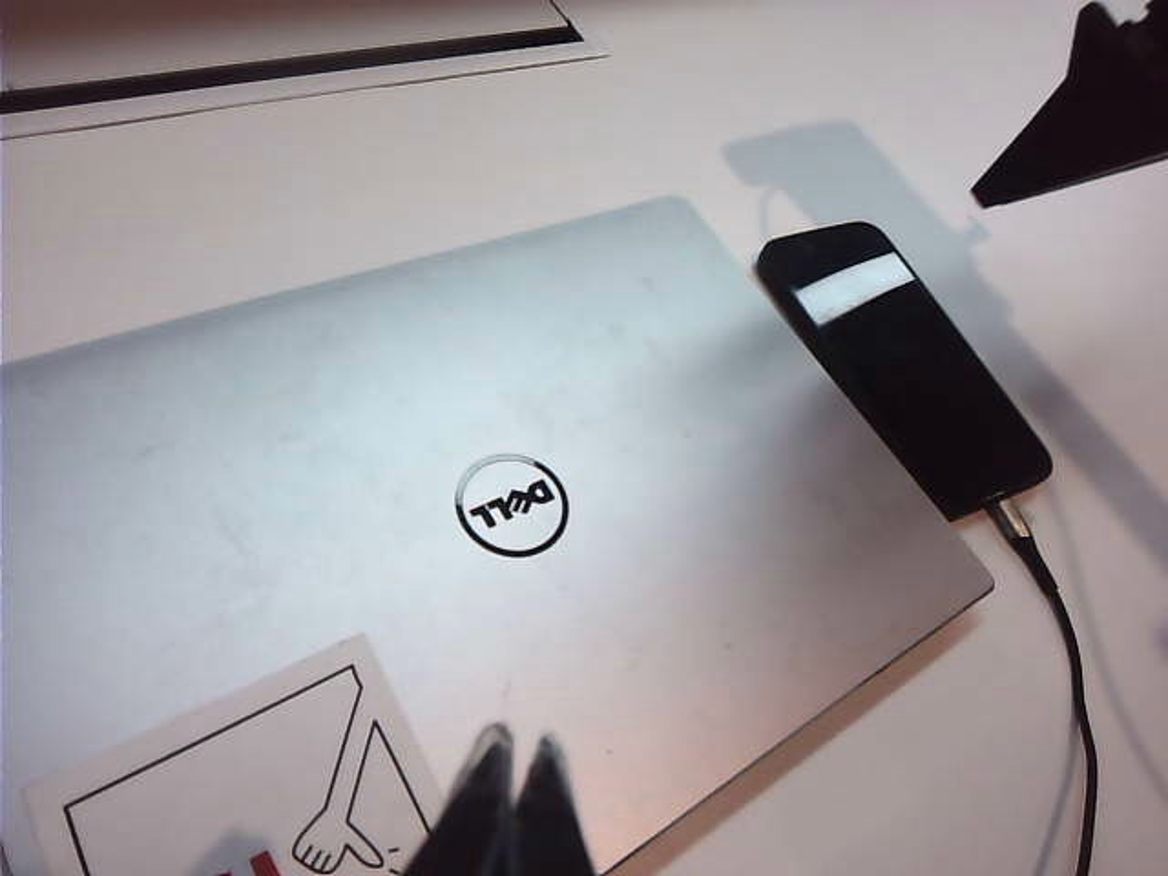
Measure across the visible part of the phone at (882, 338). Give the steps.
Real size ≈ 16.5 cm
Opposite edges: (800, 231), (1005, 498)
Apparent size = √((1005 − 800)² + (498 − 231)²) = 337 px
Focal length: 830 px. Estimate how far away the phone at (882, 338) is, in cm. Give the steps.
Depth = focal length × real size ÷ apparent size = 830 × 16.5 ÷ 337 = 40.6 cm
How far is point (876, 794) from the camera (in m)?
0.290
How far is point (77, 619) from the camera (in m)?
0.234
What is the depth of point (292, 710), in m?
0.236
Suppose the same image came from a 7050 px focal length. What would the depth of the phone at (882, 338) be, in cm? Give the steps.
Depth = focal length × real size ÷ apparent size = 7050 × 16.5 ÷ 337 = 345.2 cm
